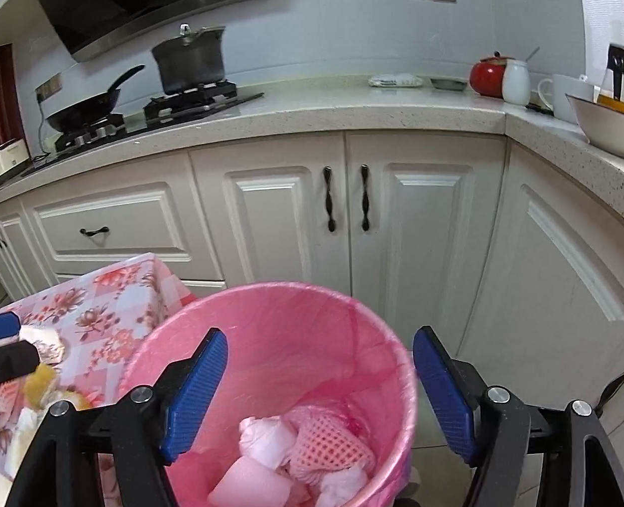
The estimated depth of the spot at 145,127 from the camera is 61.9 cm.
The actual distance between the spot at 75,273 and the spot at 440,113 is close to 109.1 cm.
The picture puts the spot at 538,420 at a depth of 6.0 cm.
The spot at 209,56 sits 65.7 cm from the camera.
The distance from the camera to the spot at 440,113 is 41.7 cm.
